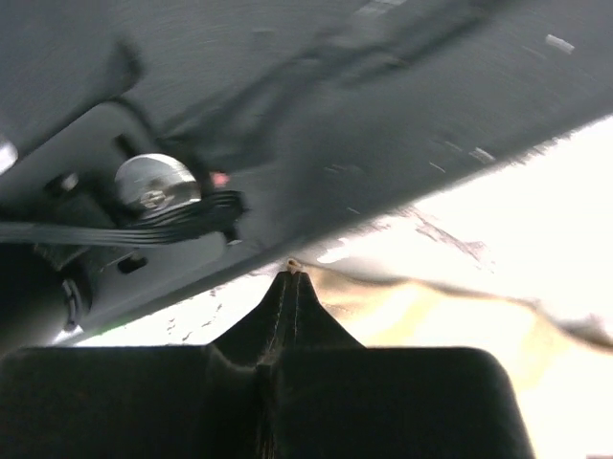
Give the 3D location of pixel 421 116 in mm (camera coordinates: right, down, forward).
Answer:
(37, -38, 123)

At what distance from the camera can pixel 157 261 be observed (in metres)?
0.16

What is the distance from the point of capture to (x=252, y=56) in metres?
0.12

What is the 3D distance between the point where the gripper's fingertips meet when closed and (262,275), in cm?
2.0

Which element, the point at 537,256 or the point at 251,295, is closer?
the point at 537,256

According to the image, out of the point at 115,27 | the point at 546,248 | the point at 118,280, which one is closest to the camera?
the point at 115,27

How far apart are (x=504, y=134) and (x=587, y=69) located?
2.7 centimetres

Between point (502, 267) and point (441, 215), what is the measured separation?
0.115 ft

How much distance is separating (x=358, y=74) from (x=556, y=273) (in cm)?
10.9

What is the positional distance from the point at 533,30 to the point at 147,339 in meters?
0.21

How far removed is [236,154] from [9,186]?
0.309 feet

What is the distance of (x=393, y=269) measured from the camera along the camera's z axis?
0.15 meters

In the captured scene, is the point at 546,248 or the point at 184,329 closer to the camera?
the point at 546,248

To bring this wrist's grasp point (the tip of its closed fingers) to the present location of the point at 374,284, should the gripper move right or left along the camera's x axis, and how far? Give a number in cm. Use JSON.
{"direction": "right", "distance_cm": 3.4}

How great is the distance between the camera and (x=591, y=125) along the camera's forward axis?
118mm

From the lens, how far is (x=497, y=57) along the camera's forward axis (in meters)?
0.11

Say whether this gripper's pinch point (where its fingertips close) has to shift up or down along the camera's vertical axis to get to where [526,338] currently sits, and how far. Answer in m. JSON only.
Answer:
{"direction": "down", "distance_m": 0.028}

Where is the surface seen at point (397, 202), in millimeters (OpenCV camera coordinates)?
(33, -11, 139)

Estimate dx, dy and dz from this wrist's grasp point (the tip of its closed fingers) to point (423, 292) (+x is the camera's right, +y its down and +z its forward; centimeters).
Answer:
(5.4, 0.6, 0.9)

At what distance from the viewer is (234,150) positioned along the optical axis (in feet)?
0.44

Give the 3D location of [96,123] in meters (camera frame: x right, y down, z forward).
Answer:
(-0.074, -0.037, 0.130)

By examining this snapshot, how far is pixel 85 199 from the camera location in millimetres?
147

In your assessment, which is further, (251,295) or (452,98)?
(251,295)

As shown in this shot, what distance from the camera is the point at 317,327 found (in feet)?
0.30

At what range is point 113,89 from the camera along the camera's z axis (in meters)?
0.12

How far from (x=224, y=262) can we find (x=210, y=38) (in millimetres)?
88

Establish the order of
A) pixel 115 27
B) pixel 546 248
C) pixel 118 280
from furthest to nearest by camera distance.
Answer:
pixel 118 280 > pixel 546 248 > pixel 115 27
